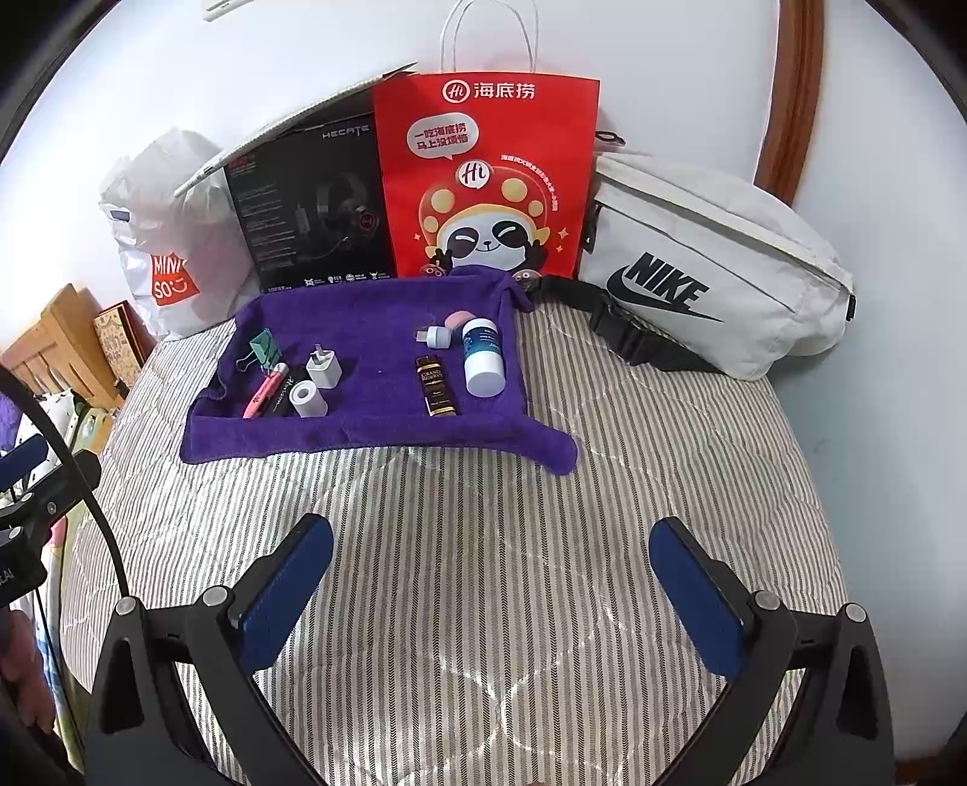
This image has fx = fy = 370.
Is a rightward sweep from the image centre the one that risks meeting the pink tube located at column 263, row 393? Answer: No
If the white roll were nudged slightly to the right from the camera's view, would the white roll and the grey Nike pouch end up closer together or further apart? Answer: Closer together
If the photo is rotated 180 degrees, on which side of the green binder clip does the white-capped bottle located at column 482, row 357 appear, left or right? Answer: Left
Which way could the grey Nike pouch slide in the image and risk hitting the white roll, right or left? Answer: Left
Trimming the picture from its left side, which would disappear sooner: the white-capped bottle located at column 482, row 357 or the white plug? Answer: The white plug
